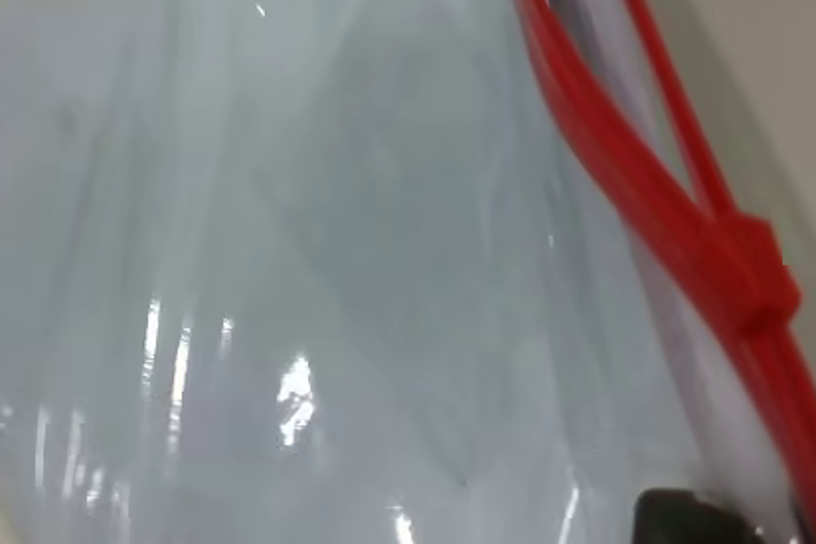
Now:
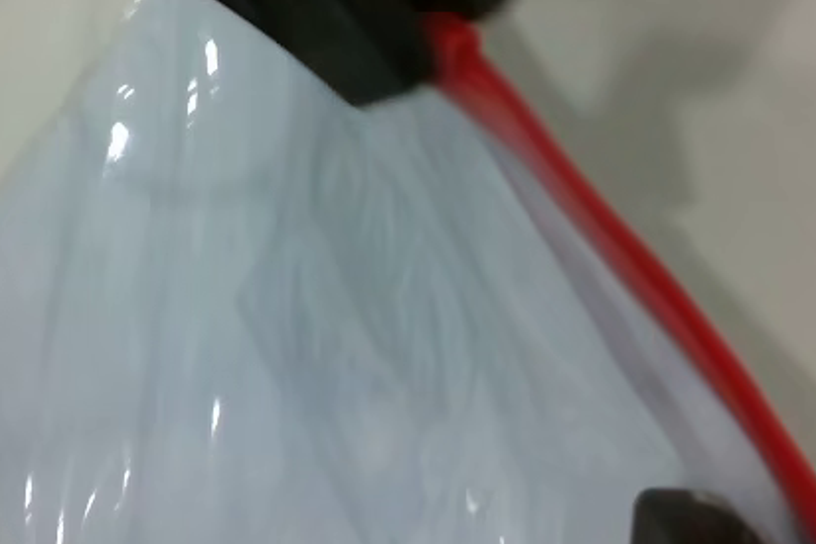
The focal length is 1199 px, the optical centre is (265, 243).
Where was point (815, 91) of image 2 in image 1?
out of view
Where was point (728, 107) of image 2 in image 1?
out of view
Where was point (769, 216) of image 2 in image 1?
out of view
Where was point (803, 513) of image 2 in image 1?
on the gripper
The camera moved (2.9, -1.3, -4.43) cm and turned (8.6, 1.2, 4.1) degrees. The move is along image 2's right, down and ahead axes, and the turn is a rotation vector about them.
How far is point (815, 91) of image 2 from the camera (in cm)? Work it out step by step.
In image 1: out of view, so can't triangulate
Depth ≈ 27.3 cm
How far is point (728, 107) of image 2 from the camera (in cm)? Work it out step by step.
In image 1: out of view, so can't triangulate
Depth ≈ 28.1 cm
